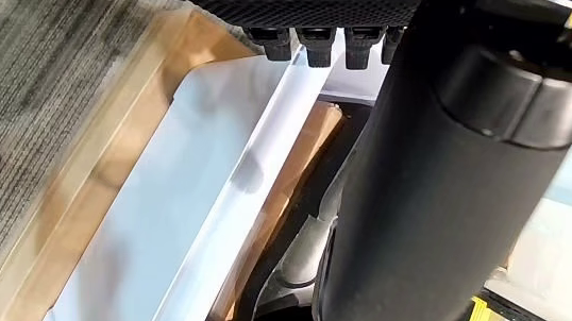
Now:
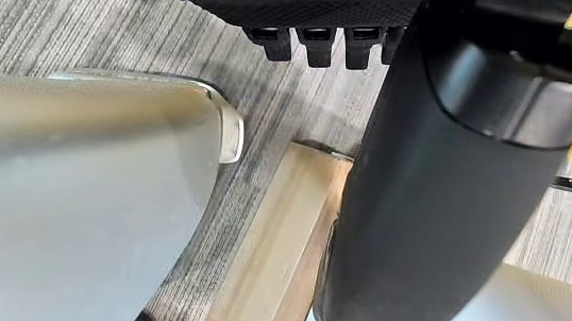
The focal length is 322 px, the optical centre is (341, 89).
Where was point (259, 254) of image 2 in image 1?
[116, 97]
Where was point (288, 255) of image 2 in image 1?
[143, 89]
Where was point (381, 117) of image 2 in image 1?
on the gripper
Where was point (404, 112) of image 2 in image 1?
on the gripper
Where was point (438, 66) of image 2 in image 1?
on the gripper
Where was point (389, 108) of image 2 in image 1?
on the gripper
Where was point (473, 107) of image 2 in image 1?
on the gripper
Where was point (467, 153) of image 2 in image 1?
on the gripper
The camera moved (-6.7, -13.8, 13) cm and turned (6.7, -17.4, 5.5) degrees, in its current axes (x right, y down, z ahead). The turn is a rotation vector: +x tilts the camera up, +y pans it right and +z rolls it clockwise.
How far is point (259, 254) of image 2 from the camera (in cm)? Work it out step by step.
Same point in image 1: (116, 97)
Lens distortion: small
With the camera's turn undone = (116, 97) rotated by (-6.7, 17.4, -5.5) degrees = (241, 146)
Shift in y = 146 − 254 = -108 px
Pixels from centre = 146 − 89 = 57 px
Depth = (focal length × move down − pixels from centre × move ahead) ÷ shift = (322 × (-13.8) − 57 × 13) ÷ (-108) = (-4443.6 − 741) ÷ (-108) = -5184.6 ÷ (-108) = 48.0 cm
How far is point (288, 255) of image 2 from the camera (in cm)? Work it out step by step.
Same point in image 1: (143, 89)
Lens distortion: small
With the camera's turn undone = (143, 89) rotated by (-6.7, 17.4, -5.5) degrees = (261, 137)
Shift in y = 137 − 255 = -118 px
Pixels from centre = 137 − 89 = 48 px
Depth = (focal length × move down − pixels from centre × move ahead) ÷ shift = (322 × (-13.8) − 48 × 13) ÷ (-118) = (-4443.6 − 624) ÷ (-118) = -5067.6 ÷ (-118) = 42.9 cm
